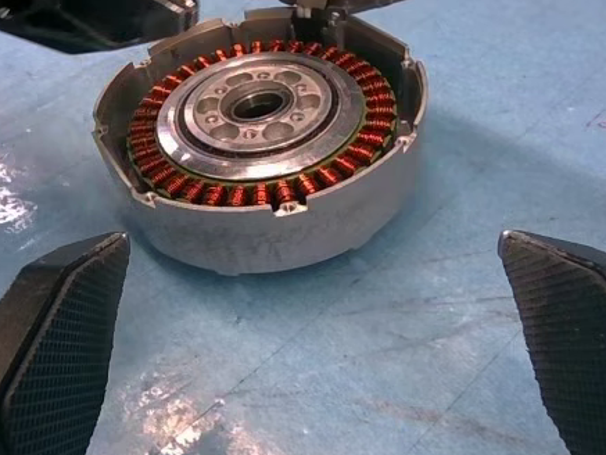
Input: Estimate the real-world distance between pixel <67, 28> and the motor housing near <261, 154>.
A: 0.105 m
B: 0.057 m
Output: B: 0.057 m
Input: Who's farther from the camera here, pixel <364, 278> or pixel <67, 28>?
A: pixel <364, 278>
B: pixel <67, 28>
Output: A: pixel <364, 278>
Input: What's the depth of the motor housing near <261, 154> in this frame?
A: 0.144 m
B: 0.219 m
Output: A: 0.144 m
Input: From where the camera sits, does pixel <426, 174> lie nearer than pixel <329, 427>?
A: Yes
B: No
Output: B: No
